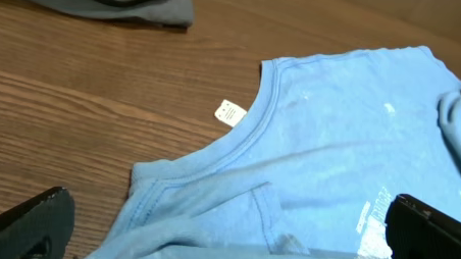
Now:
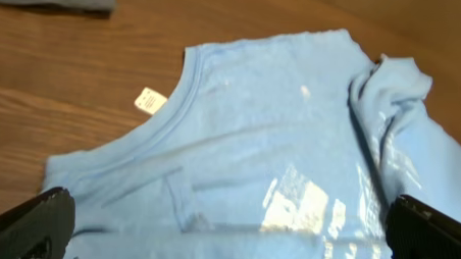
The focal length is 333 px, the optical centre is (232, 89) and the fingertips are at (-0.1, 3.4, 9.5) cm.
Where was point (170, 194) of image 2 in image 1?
[258, 210]
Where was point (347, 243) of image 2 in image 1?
out of view
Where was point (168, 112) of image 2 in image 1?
[249, 125]
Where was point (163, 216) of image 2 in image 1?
[252, 234]
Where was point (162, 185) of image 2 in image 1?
[249, 200]
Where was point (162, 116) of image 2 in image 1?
[243, 129]
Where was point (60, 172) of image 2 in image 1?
[146, 180]
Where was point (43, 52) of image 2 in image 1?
[127, 63]
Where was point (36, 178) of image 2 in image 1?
[121, 185]
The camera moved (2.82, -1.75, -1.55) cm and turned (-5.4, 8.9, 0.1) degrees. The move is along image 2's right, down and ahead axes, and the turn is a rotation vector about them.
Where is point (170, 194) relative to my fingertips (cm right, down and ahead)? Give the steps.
Match in image 1: (258, 210)
Lens distortion: small
Without the rotation = (258, 210) rotated by (5.4, -8.9, -0.1) degrees = (206, 175)
Disparity in x = 206 − 170 = 36 px
Pixels from centre = 206 − 232 = -26 px
Depth = (focal length × move right − pixels from centre × move ahead) / disparity = (333 × 2.82 − (-26) × (-1.55)) / 36 = (939.06 − 40.3) / 36 = 898.76 / 36 = 25.0 cm
Right of the camera = (x − centre x) × depth / focal length = (170 − 232) × 25.0 / 333 = -4.7 cm
Down from the camera = (y − centre y) × depth / focal length = (194 − 89) × 25.0 / 333 = 7.9 cm
From the fingertips = (right, down, depth) − fingertips = (-4.7, 7.9, 25.0) − (-0.1, 3.4, 9.5) = (-4.6, 4.5, 15.5) cm
Is that point where the fingertips would close? no
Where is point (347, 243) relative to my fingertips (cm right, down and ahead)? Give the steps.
Match in image 1: out of view, so can't triangulate
Estimated depth ≈ 29.9 cm
Right of the camera ≈ 10.4 cm
Down from the camera ≈ 14.0 cm
From the fingertips = (right, down, depth) − fingertips = (10.4, 14.0, 29.9) − (-0.1, 3.4, 9.5) = (10.5, 10.6, 20.4) cm
Is that point where the fingertips would close? no
